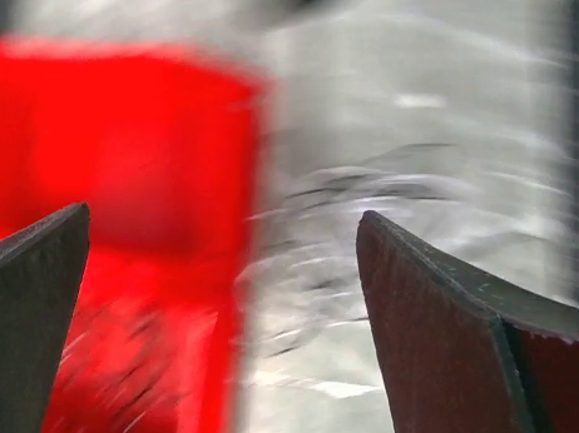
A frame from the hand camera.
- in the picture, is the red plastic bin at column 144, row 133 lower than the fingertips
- No.
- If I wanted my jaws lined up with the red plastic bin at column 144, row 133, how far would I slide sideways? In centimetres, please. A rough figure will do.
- Left: 6 centimeters.
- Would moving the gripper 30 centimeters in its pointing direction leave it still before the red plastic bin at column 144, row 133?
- No.
